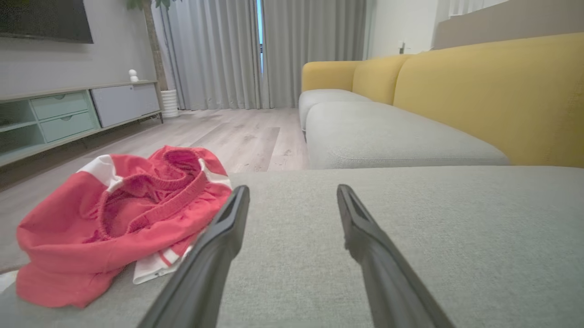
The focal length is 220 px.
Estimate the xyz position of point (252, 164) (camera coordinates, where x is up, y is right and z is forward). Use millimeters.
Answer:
(66, -262, 1466)

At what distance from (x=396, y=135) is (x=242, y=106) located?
10.772 ft

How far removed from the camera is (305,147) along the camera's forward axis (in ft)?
5.732

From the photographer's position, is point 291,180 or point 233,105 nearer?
point 291,180

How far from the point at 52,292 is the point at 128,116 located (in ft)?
7.903

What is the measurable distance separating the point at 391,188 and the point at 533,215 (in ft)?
0.600

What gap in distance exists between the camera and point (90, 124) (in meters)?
1.713

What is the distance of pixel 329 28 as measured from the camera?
317.2 cm

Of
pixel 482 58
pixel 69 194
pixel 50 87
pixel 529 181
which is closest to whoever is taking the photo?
pixel 69 194

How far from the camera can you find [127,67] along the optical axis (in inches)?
98.95

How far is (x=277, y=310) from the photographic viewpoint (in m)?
0.189

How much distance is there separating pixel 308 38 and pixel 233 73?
1.238 m

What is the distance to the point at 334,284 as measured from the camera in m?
0.207

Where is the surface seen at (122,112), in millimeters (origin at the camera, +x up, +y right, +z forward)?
(575, -1574, 2011)

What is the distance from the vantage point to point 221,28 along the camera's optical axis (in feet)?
10.431

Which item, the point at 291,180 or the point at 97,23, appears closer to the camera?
the point at 291,180

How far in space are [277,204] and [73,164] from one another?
194.5 cm

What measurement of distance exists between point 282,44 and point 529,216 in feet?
11.874

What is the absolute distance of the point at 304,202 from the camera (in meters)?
0.334

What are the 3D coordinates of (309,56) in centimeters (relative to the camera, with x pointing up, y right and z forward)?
(177.0, 25.5, 332.8)

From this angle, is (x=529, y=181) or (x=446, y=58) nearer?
(x=529, y=181)

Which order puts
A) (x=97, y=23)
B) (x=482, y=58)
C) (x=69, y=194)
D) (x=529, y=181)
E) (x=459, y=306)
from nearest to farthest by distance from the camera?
(x=459, y=306), (x=69, y=194), (x=529, y=181), (x=482, y=58), (x=97, y=23)

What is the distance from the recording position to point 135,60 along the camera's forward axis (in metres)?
2.638
